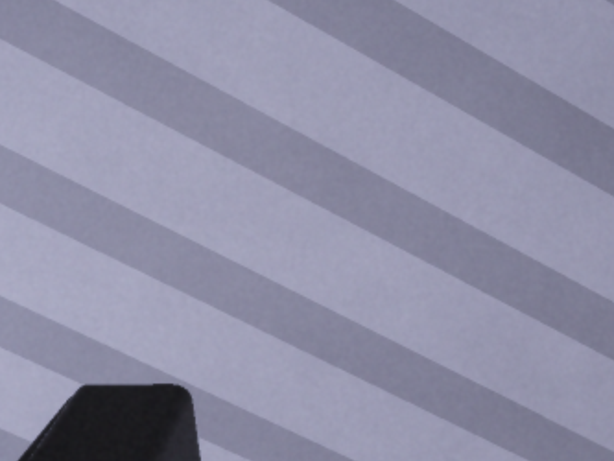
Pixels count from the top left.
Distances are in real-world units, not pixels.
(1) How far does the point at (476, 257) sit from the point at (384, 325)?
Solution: 44 millimetres
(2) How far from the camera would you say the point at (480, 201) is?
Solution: 345 millimetres
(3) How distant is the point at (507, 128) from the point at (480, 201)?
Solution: 29 millimetres
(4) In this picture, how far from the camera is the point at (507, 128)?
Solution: 331 millimetres
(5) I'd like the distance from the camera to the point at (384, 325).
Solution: 372 millimetres
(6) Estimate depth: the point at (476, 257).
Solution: 354 millimetres
